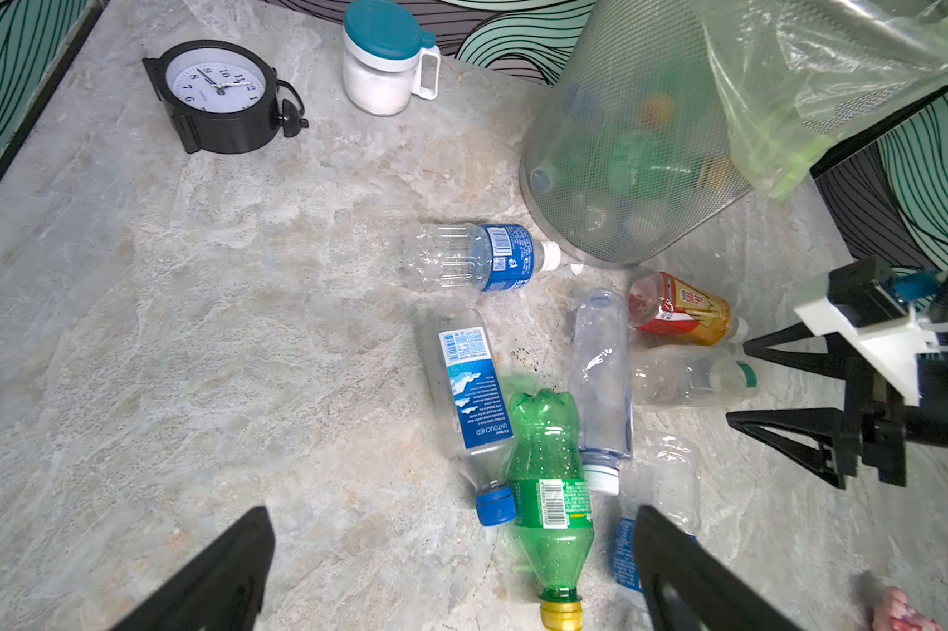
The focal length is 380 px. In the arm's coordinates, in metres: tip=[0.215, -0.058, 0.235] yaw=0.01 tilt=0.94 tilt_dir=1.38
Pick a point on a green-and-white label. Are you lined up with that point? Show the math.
Green-and-white label: pixel (551, 499)
Spot straight below the gripper: (371, 506)
Error right in the image ~ 0.128 m
Error up in the image ~ 0.004 m
Image right, in the arm's axes = (cos(yaw), sin(yaw)) = (cos(0.01), sin(0.01)) = (1.000, 0.010)
Image up, in the arm's axes = (-sin(yaw), cos(yaw)) = (-0.010, 1.000)
Move = error right * image right + error up * image up = 0.128 * (1.000, 0.010) + 0.004 * (-0.010, 1.000) = (0.128, 0.005) m
New position = tip + move = (0.215, -0.058) + (0.128, 0.005) = (0.343, -0.053) m
Length of the move = sqrt(0.128**2 + 0.005**2) = 0.128 m
Lined up (within 0.02 m)? 0.128 >= 0.02, so no
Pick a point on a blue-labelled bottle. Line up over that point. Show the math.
Blue-labelled bottle: pixel (455, 342)
Spot straight below the gripper: (371, 506)
Error right in the image ~ 0.055 m
Error up in the image ~ 0.115 m
Image right, in the arm's axes = (cos(yaw), sin(yaw)) = (cos(0.01), sin(0.01)) = (1.000, 0.010)
Image up, in the arm's axes = (-sin(yaw), cos(yaw)) = (-0.010, 1.000)
Move = error right * image right + error up * image up = 0.055 * (1.000, 0.010) + 0.115 * (-0.010, 1.000) = (0.054, 0.116) m
New position = tip + move = (0.215, -0.058) + (0.054, 0.116) = (0.269, 0.058) m
Length of the move = sqrt(0.054**2 + 0.116**2) = 0.128 m
Lined up before the move (within 0.02 m)? 0.128 >= 0.02, so no
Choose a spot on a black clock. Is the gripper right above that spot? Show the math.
Black clock: pixel (217, 84)
Spot straight below the gripper: (371, 506)
Error right in the image ~ -0.184 m
Error up in the image ~ 0.351 m
Image right, in the arm's axes = (cos(yaw), sin(yaw)) = (cos(0.01), sin(0.01)) = (1.000, 0.010)
Image up, in the arm's axes = (-sin(yaw), cos(yaw)) = (-0.010, 1.000)
Move = error right * image right + error up * image up = -0.184 * (1.000, 0.010) + 0.351 * (-0.010, 1.000) = (-0.188, 0.349) m
New position = tip + move = (0.215, -0.058) + (-0.188, 0.349) = (0.027, 0.291) m
Length of the move = sqrt((-0.188)**2 + 0.349**2) = 0.396 m
Lined up (within 0.02 m)? 0.396 >= 0.02, so no
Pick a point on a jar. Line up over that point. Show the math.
Jar: pixel (388, 45)
Spot straight below the gripper: (371, 506)
Error right in the image ~ -0.025 m (as if seen from straight overhead; perspective puts the point's pixel right of the landing spot)
Error up in the image ~ 0.409 m
Image right, in the arm's axes = (cos(yaw), sin(yaw)) = (cos(0.01), sin(0.01)) = (1.000, 0.010)
Image up, in the arm's axes = (-sin(yaw), cos(yaw)) = (-0.010, 1.000)
Move = error right * image right + error up * image up = -0.025 * (1.000, 0.010) + 0.409 * (-0.010, 1.000) = (-0.029, 0.409) m
New position = tip + move = (0.215, -0.058) + (-0.029, 0.409) = (0.186, 0.351) m
Length of the move = sqrt((-0.029)**2 + 0.409**2) = 0.410 m
Lined up before the move (within 0.02 m)? 0.410 >= 0.02, so no
